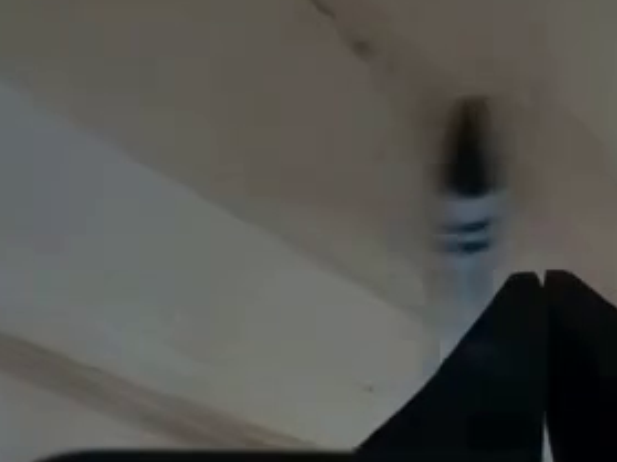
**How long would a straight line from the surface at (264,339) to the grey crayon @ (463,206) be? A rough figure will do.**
4 cm

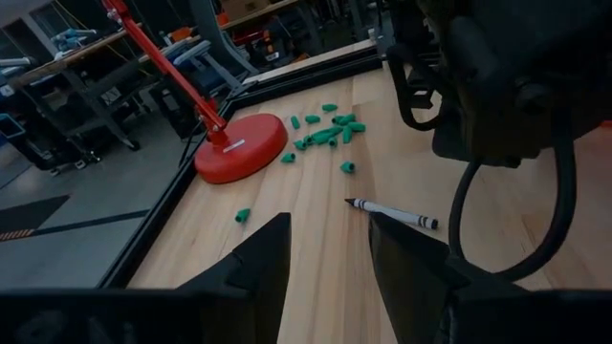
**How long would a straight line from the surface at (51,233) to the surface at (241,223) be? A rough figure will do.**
283 cm

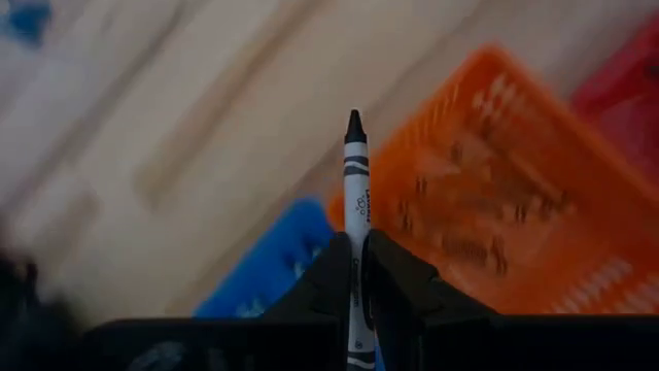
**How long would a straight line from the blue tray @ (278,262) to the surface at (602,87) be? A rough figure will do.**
22 cm

